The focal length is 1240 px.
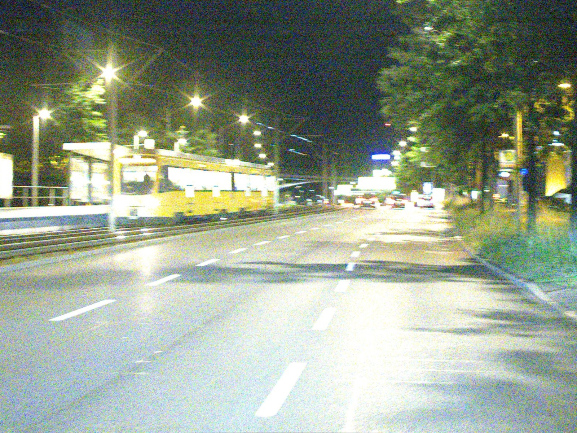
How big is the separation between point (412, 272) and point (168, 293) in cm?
828

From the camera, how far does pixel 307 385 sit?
10.4m

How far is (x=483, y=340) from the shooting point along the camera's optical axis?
45.9 ft

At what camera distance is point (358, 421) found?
345 inches

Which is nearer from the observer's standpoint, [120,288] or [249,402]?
[249,402]

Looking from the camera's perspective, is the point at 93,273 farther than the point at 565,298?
Yes

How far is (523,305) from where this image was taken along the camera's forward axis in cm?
1894

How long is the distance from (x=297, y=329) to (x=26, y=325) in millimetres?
3190

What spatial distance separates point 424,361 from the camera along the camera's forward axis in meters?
12.2

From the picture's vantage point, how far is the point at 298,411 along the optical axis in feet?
30.1

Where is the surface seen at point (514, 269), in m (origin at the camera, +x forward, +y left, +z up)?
(26.21, -4.77, -1.11)

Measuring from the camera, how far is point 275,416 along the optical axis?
8919 millimetres

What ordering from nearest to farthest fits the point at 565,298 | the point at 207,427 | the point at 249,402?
the point at 207,427 → the point at 249,402 → the point at 565,298

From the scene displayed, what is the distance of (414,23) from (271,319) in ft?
128

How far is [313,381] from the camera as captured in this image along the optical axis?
34.9 feet

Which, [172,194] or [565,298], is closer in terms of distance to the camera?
[565,298]

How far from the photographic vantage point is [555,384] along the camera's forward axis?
1080 cm

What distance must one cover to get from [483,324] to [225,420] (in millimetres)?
7754

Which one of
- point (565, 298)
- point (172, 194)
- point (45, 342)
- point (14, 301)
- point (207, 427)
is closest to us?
point (207, 427)

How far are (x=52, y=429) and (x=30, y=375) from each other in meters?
2.36

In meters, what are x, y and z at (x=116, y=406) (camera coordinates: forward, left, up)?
(9.11, 1.27, -1.39)

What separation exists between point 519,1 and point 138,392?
65.2ft

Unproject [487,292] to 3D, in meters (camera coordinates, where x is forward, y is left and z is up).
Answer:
(21.24, -3.41, -1.30)
